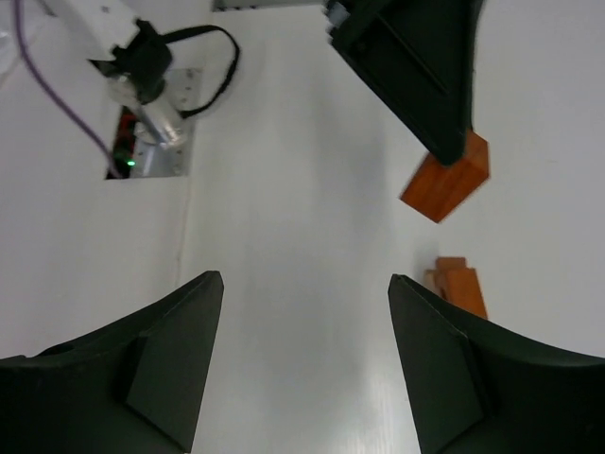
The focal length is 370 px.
Question: So how much further back is the surface at (321, 341) than the surface at (407, 90), then? Round it.
Answer: 11 in

Question: How far from the camera would you say the surface at (371, 154) is? Round it.
Answer: 21 in

Question: Estimate the distance from the camera to the surface at (112, 315). Round it.
Answer: 19 in

